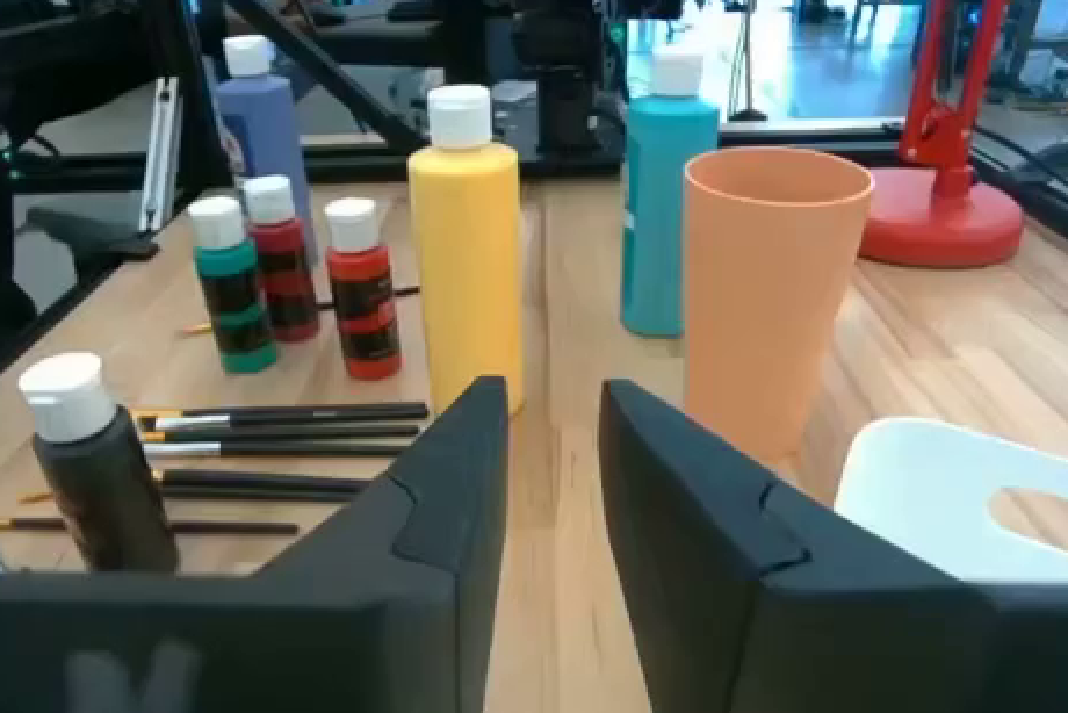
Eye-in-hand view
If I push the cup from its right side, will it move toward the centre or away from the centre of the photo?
Toward the centre.
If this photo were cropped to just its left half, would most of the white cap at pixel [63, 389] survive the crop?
Yes.
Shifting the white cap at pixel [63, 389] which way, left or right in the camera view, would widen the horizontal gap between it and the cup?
Left.
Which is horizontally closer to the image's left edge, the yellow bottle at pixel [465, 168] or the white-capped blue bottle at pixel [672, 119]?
The yellow bottle.
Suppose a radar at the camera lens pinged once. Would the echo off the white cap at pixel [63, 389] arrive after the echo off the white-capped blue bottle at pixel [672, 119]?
No.
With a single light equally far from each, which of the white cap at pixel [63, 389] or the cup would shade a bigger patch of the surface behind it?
The cup.
